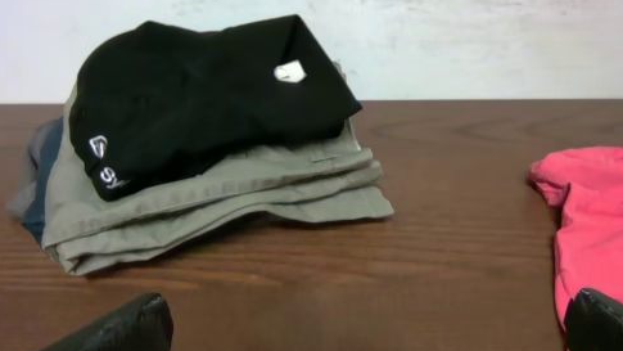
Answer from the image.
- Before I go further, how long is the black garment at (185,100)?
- 22.8 centimeters
